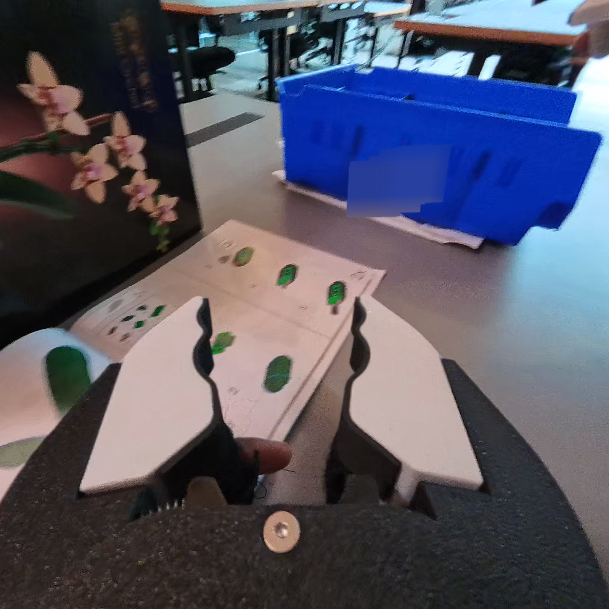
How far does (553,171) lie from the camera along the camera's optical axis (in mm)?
269

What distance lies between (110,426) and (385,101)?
0.325 m

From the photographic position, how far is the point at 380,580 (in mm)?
43

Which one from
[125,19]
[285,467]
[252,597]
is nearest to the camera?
[252,597]

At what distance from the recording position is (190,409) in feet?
0.238

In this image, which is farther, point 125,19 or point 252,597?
point 125,19

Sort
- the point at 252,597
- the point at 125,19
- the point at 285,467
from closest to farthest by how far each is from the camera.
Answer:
the point at 252,597 < the point at 285,467 < the point at 125,19

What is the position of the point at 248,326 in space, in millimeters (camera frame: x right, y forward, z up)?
(-45, 231, -18)

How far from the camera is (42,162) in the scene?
17.2 centimetres

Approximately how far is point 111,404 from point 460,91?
0.518 metres

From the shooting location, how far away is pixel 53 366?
0.575ft

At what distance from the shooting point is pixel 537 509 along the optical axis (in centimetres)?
5.7

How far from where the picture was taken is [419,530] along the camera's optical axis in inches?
1.94

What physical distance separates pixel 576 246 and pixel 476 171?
0.486ft

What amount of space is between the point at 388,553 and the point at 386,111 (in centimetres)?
33.0

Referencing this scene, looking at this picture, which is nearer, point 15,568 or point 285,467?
point 15,568

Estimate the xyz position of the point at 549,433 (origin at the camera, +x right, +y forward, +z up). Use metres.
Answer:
(0.144, 0.192, -0.078)

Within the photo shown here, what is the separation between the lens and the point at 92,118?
18.7cm

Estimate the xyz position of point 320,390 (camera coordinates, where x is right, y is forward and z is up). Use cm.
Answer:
(0.9, 19.8, -5.7)

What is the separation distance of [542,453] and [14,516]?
23.4cm

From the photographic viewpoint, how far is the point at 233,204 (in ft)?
1.195

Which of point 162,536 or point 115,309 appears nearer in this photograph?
point 162,536
